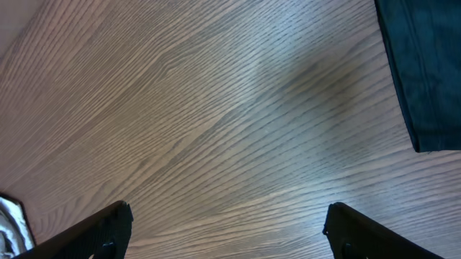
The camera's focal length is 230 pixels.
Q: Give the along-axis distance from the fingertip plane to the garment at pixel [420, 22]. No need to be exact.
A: Roughly 15 cm.
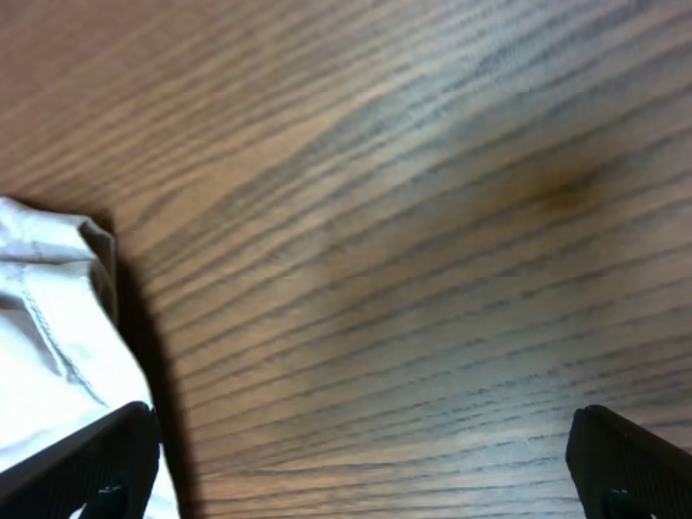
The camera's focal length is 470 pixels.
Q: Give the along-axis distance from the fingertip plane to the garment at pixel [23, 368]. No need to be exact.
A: Roughly 9 cm.
